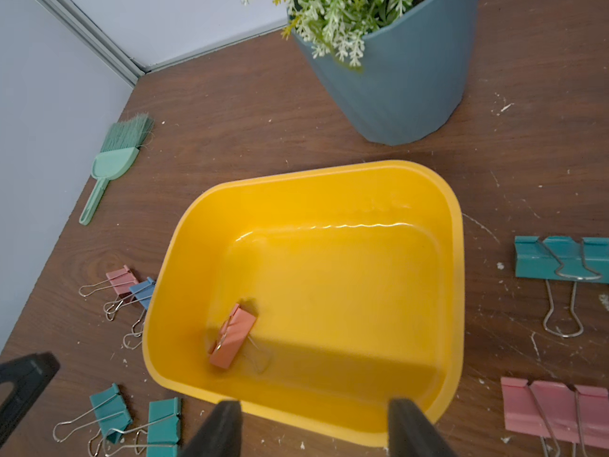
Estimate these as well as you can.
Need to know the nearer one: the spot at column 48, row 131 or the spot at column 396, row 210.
The nearer one is the spot at column 396, row 210.

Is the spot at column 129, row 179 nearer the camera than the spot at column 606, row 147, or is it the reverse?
The spot at column 606, row 147 is nearer.

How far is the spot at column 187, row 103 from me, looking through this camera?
Estimated at 55.9 centimeters.

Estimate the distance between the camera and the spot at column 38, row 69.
Approximately 55.4 centimeters.

